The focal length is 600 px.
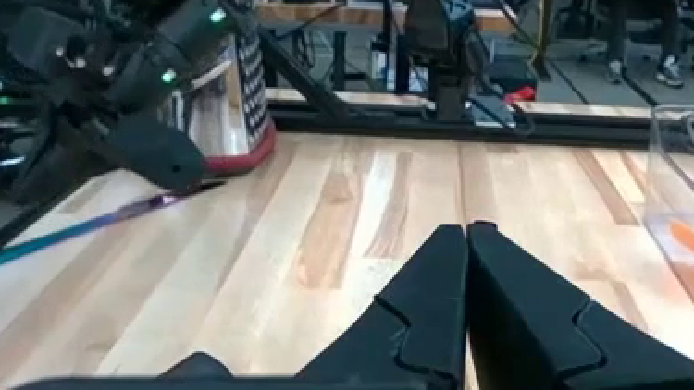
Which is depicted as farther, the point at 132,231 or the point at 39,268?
the point at 132,231

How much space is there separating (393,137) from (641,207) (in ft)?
1.000

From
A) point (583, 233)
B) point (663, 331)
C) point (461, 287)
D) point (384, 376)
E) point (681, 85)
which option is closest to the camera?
point (384, 376)

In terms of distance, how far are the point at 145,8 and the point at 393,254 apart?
0.262 metres

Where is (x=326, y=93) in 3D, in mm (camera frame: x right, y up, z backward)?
(-23, 127, -752)

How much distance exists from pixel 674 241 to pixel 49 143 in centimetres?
49.7

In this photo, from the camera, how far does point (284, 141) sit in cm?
73.2

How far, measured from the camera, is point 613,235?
523 millimetres

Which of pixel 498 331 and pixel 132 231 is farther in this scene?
pixel 132 231

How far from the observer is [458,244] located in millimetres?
95

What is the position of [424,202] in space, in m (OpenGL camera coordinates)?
(0.077, -0.007, -0.588)

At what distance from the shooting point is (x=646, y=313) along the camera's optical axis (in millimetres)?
422

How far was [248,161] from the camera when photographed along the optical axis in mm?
638

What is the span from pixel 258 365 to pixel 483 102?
0.500 metres

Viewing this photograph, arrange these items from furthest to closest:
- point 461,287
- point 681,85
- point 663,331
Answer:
point 681,85 > point 663,331 > point 461,287

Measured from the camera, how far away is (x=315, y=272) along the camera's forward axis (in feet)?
1.570

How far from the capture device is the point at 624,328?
0.067 meters

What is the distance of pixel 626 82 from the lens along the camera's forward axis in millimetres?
3768

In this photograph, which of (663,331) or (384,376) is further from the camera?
(663,331)

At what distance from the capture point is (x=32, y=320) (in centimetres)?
43.2

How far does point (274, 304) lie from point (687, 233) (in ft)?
1.140

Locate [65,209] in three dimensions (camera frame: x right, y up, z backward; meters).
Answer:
(-0.249, -0.012, -0.575)

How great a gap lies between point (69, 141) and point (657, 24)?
14.174 feet
